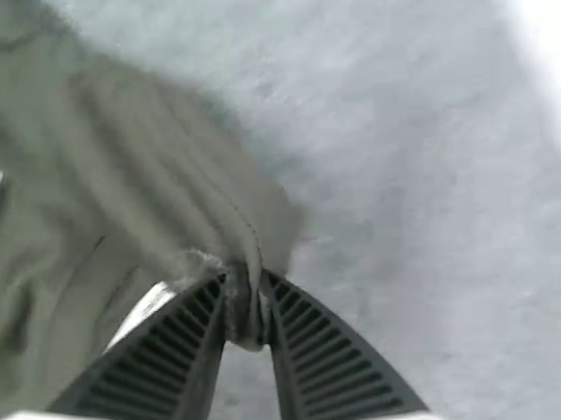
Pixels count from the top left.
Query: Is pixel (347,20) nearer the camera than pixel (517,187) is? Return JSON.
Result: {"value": true}
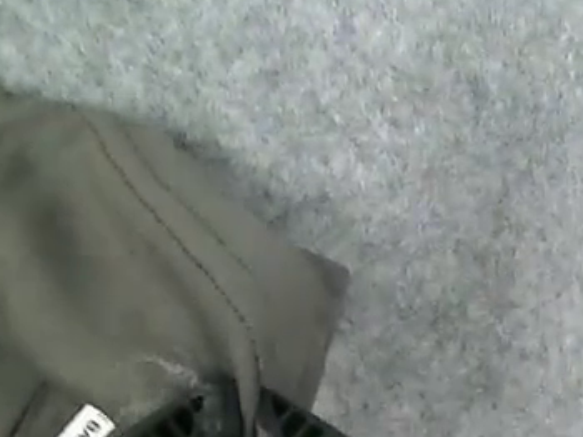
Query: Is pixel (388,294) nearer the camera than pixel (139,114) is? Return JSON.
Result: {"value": false}
